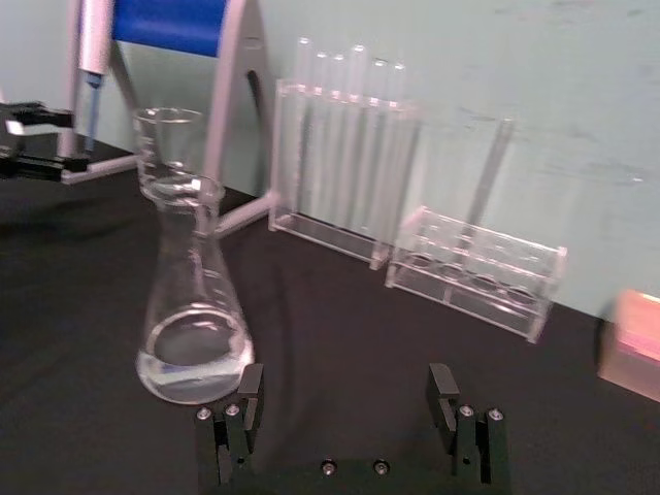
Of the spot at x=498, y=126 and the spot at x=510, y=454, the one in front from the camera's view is the spot at x=510, y=454.
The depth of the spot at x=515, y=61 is 38.9 cm.
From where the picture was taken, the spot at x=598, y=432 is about 30.4 cm away.
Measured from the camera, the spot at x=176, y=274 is 27.6 cm away.
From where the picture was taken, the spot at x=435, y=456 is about 27.4 cm away.
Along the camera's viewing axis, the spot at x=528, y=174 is 42.0 cm out.
